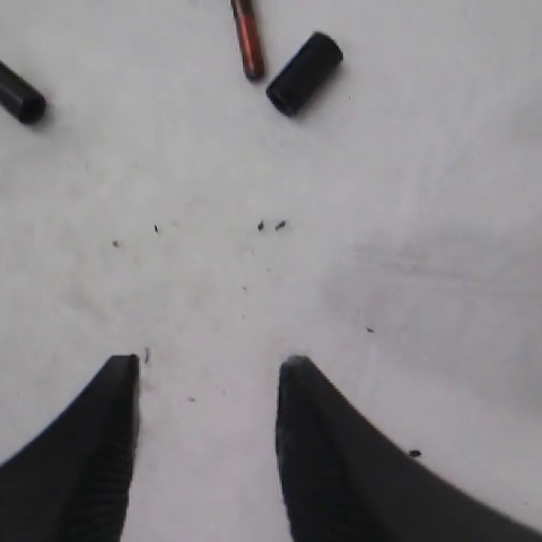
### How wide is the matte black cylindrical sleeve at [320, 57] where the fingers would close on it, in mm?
17 mm

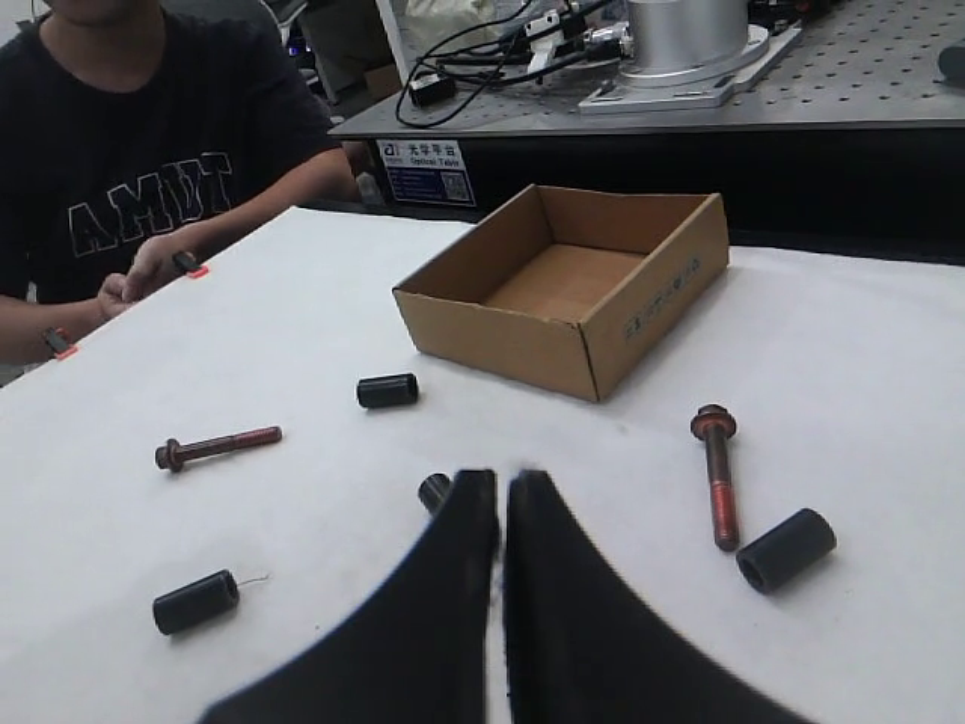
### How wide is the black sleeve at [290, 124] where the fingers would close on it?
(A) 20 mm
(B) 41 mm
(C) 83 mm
C

